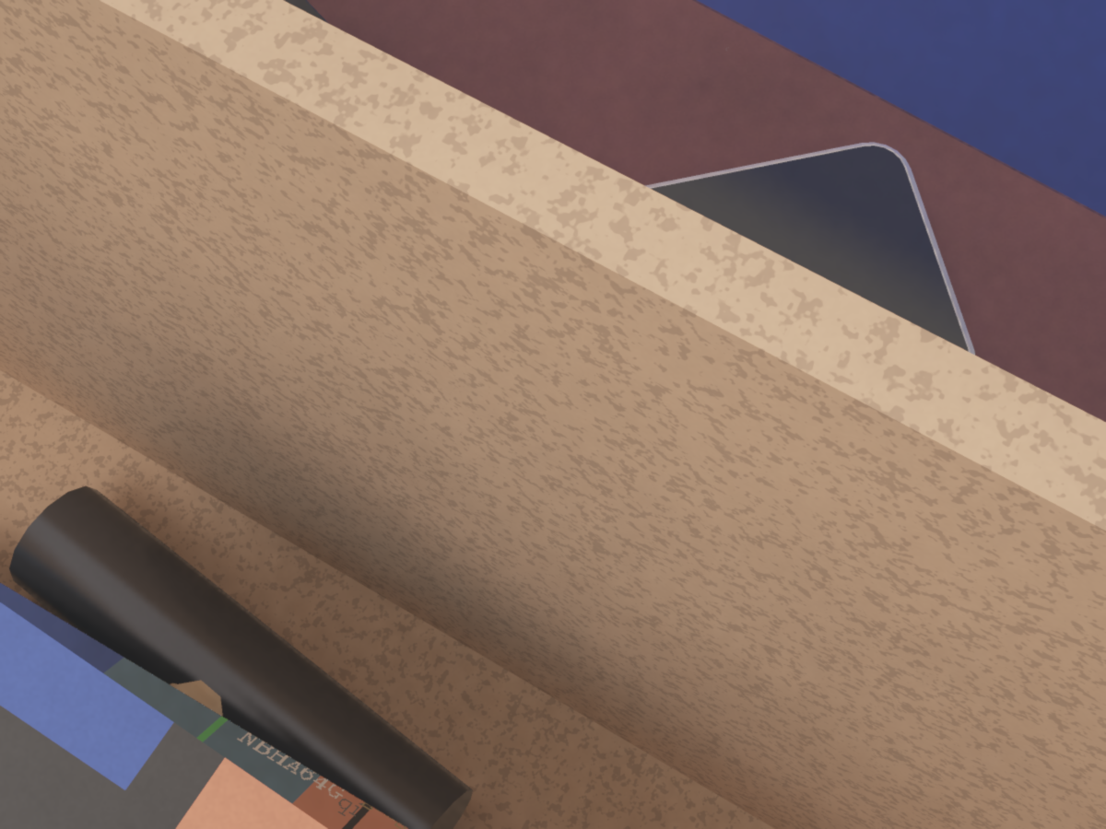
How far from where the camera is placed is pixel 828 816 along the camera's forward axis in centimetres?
32.4

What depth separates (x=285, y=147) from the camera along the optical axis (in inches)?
7.49

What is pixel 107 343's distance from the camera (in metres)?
0.319

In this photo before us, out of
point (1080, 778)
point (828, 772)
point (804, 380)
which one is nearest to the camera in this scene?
point (804, 380)

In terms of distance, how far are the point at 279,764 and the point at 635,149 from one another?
185mm

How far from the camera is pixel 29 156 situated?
0.807ft

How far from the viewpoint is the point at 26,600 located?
35.4cm

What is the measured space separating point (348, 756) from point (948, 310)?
0.584 feet

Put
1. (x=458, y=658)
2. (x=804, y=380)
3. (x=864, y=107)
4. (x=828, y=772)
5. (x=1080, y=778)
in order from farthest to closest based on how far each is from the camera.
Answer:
(x=864, y=107)
(x=458, y=658)
(x=828, y=772)
(x=1080, y=778)
(x=804, y=380)

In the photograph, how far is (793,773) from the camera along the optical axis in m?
0.310

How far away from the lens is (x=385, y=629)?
37.9 cm

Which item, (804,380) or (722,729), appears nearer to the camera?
(804,380)

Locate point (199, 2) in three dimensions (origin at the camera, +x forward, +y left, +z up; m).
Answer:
(0.184, 0.039, 0.045)

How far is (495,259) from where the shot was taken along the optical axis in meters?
0.184

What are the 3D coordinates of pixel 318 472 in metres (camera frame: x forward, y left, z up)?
(0.314, 0.044, -0.011)

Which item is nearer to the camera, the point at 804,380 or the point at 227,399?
the point at 804,380

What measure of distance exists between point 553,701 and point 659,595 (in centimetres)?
12.0

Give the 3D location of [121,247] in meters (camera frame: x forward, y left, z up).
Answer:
(0.260, 0.067, 0.026)

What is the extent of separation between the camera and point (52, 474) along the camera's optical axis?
1.294 feet

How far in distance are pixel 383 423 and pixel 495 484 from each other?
2.1cm

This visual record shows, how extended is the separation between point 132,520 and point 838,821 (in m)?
0.167

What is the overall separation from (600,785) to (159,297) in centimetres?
15.7

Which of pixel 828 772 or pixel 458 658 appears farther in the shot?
pixel 458 658
